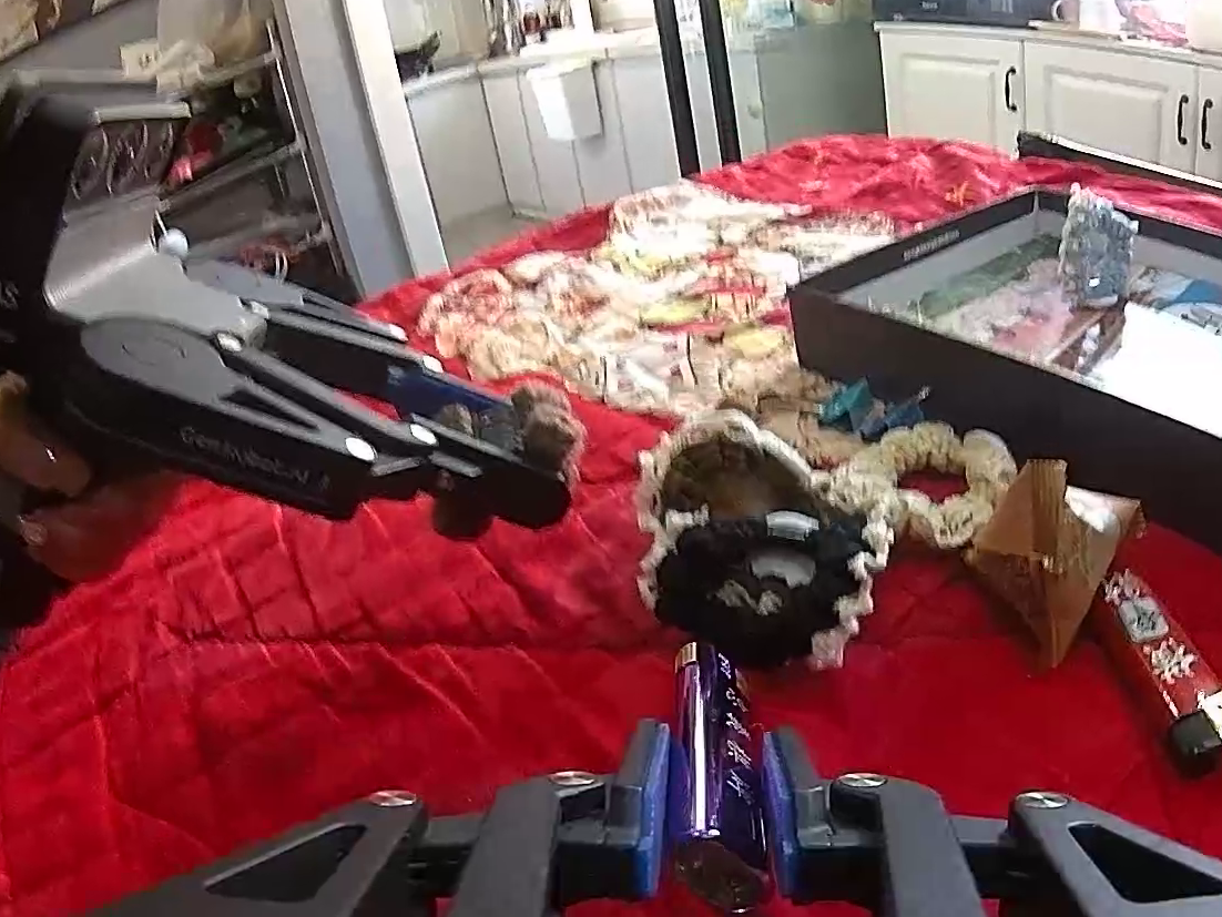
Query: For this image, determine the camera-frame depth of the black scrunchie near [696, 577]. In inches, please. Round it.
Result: approx. 9 in
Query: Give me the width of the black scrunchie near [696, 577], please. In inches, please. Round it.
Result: approx. 2 in
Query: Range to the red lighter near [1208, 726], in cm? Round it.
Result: approx. 18 cm
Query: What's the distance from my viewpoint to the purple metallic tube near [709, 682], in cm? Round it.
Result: approx. 14 cm
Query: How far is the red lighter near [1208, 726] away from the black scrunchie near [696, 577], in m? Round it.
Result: approx. 0.14 m
